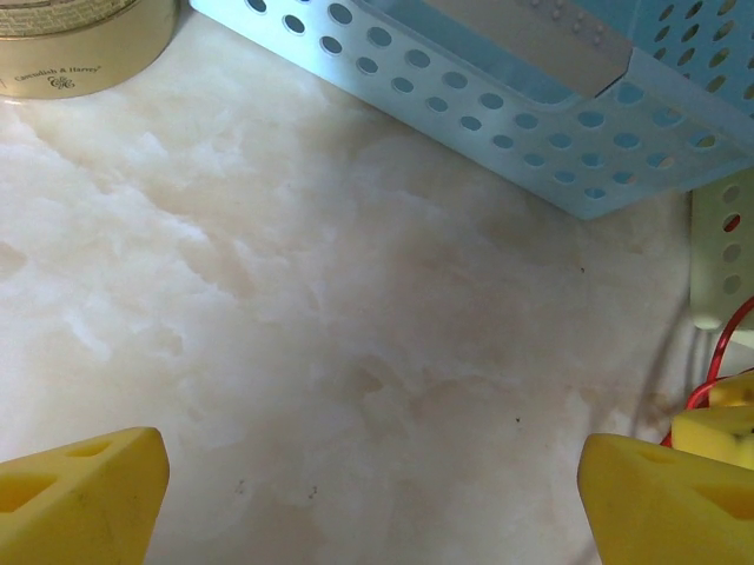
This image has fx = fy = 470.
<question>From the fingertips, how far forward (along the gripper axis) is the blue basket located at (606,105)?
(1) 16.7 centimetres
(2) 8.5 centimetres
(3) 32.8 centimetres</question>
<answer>2</answer>
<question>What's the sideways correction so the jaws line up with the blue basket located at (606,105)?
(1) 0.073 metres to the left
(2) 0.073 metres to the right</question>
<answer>2</answer>
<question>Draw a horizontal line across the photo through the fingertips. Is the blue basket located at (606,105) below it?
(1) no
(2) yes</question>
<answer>1</answer>
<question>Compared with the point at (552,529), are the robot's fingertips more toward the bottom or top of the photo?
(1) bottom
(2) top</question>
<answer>2</answer>
